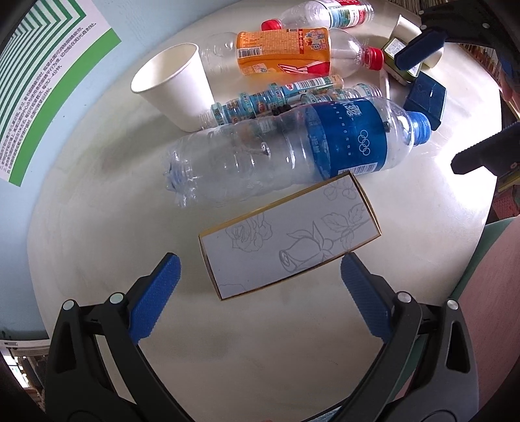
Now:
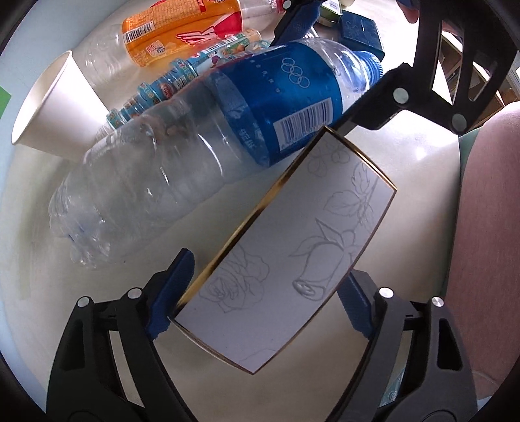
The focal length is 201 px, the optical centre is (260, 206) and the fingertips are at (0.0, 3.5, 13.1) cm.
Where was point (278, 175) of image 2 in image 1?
[305, 187]
